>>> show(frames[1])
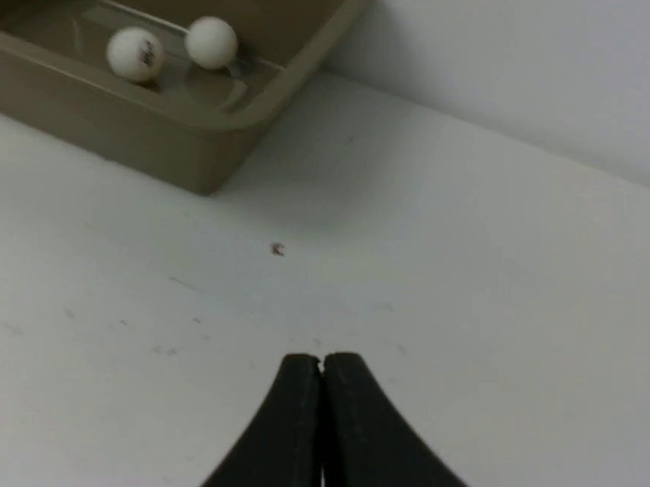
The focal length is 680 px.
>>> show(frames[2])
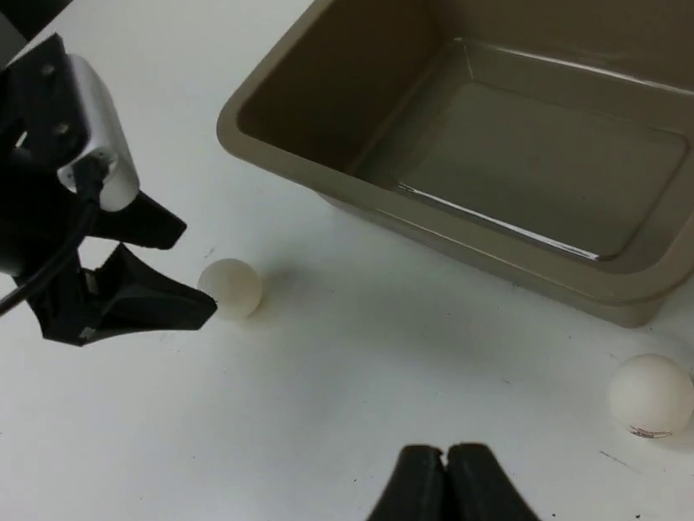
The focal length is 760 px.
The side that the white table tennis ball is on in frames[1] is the left.
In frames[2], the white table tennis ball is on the right.
